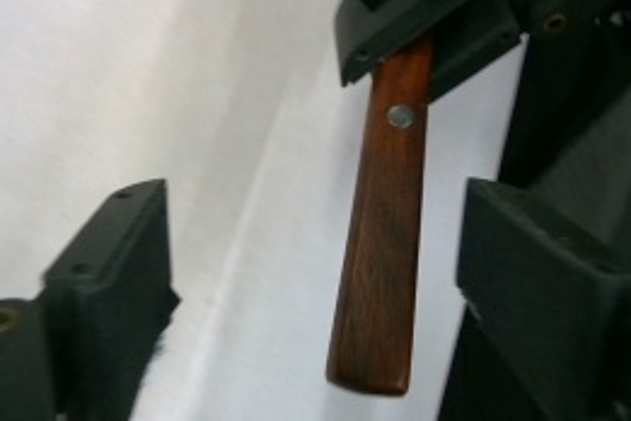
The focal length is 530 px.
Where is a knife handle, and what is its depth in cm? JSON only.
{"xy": [373, 318], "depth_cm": 10.3}
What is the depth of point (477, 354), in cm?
25.7
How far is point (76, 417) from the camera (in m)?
0.067
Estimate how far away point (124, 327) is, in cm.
7.3
